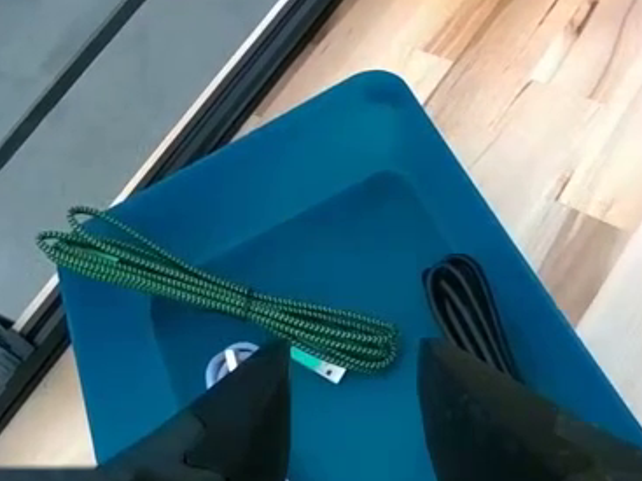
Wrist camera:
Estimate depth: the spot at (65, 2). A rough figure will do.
Estimated at 194 cm.
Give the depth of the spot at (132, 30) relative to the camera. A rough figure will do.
Its depth is about 177 cm.
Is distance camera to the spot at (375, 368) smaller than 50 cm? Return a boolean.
True
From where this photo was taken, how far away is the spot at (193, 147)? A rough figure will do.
I'd say 35 cm.
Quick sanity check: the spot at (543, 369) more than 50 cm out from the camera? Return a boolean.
False
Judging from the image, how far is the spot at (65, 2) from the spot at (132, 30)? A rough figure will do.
Approximately 36 cm.
